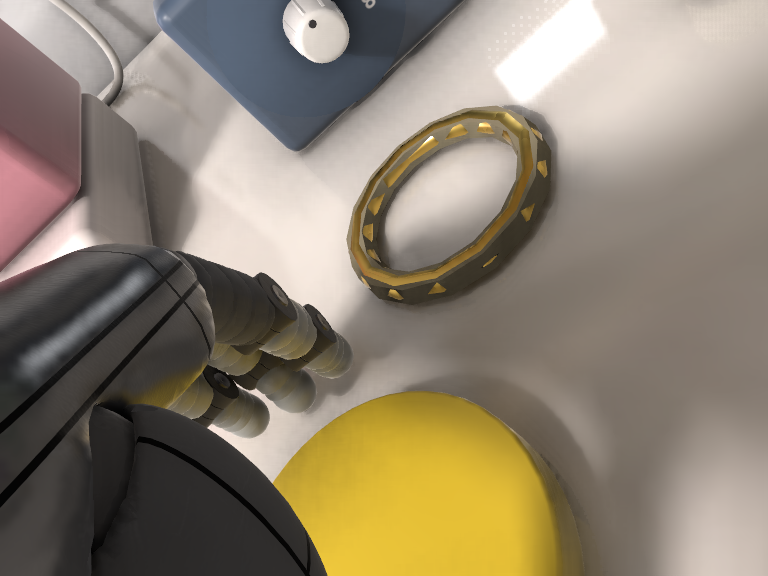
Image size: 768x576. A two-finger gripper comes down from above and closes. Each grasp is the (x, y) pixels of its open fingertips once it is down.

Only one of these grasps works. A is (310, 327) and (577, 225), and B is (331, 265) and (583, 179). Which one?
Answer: B

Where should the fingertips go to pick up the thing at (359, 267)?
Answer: [[337, 304], [563, 98]]

